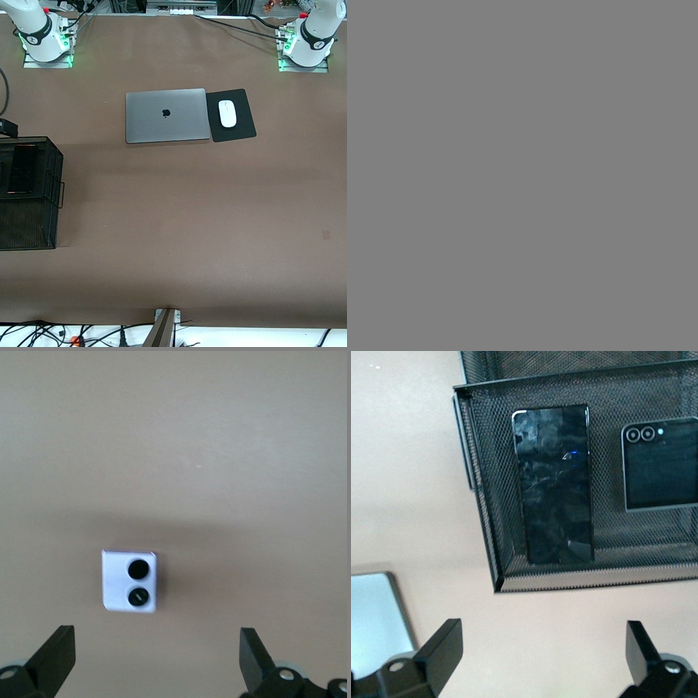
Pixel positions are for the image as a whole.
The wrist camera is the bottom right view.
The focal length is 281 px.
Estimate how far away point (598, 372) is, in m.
0.229
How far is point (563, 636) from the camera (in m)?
0.490
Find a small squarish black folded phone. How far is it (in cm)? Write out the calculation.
Pixel: (662, 464)
Edge pixels: (660, 421), (665, 507)
Size in pixels = √((665 - 660)² + (507 - 421)²) = 86 px
Real size ≈ 7.9 cm
Distance = focal length × real size / size in pixels = 281 × 7.9 / 86 = 25.8 cm
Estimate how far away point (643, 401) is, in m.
0.249
